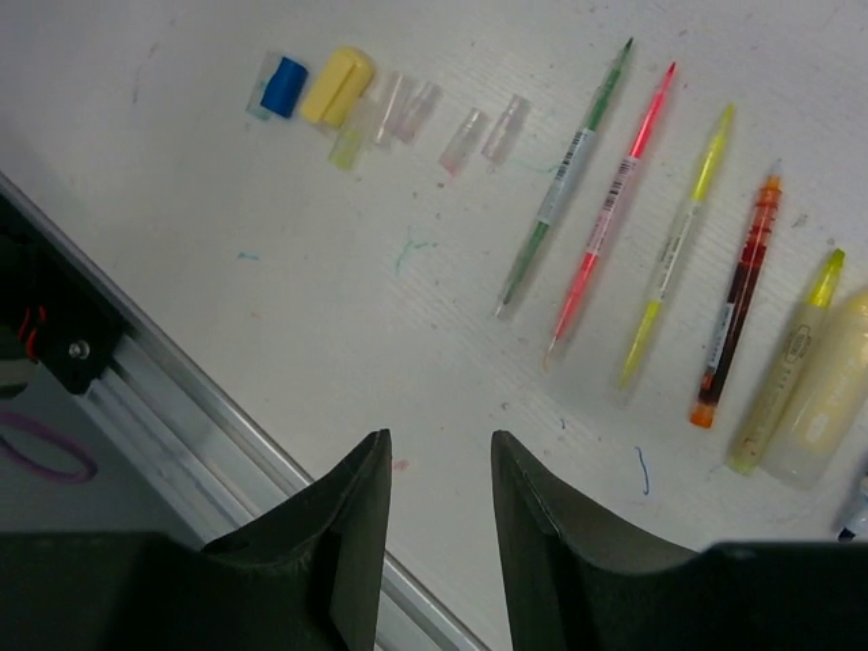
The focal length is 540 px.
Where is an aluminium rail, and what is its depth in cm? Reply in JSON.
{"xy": [204, 421], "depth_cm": 35.0}
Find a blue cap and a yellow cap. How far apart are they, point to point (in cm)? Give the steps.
Blue cap: pixel (282, 86), depth ~ 30.2 cm
Yellow cap: pixel (337, 86), depth ~ 28.6 cm
Offset in the image plane ~ 3.5 cm
Depth offset = 30.2 - 28.6 = 1.6 cm
Distance = sqrt(offset in the image plane**2 + depth offset**2) = sqrt(3.5**2 + 1.6**2) = 3.8 cm
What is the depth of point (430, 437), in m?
0.299
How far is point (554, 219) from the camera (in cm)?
26.3
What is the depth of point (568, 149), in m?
0.256
